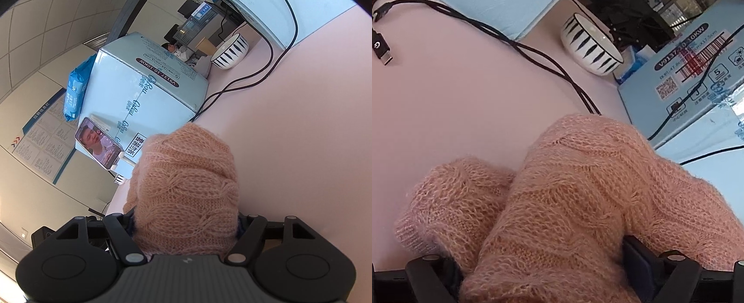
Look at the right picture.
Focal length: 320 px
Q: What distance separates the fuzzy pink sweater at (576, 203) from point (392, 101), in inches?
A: 5
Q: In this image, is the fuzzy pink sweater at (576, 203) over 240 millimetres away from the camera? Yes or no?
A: No.
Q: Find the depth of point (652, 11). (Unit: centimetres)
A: 153
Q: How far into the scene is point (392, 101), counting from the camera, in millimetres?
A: 177
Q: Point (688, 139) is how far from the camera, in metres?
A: 0.42
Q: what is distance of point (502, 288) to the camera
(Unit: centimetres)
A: 9
